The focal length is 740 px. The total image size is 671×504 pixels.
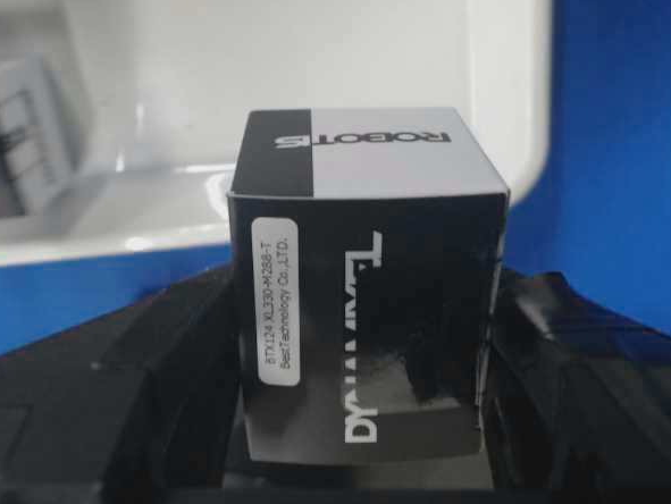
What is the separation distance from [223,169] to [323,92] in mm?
59

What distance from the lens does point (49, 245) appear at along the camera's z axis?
32.5 cm

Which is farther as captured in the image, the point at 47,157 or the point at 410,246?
the point at 47,157

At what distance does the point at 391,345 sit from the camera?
0.425 ft

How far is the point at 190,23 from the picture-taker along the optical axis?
12.56 inches

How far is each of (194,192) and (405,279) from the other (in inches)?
9.09

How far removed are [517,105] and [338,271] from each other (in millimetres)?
208

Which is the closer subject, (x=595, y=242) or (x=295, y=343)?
(x=295, y=343)

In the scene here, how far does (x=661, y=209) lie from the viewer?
36.0 cm

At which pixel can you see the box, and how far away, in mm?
(368, 287), 124 mm

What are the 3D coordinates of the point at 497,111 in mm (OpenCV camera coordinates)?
(70, -61, 321)

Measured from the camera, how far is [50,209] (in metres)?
0.340

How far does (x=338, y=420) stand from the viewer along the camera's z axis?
5.43 inches

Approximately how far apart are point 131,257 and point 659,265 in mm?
264

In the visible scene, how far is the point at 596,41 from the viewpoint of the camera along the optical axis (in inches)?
12.96

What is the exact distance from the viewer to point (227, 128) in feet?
1.111

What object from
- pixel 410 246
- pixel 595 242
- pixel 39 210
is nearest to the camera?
pixel 410 246

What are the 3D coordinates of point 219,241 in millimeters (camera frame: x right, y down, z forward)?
(-50, -5, 316)
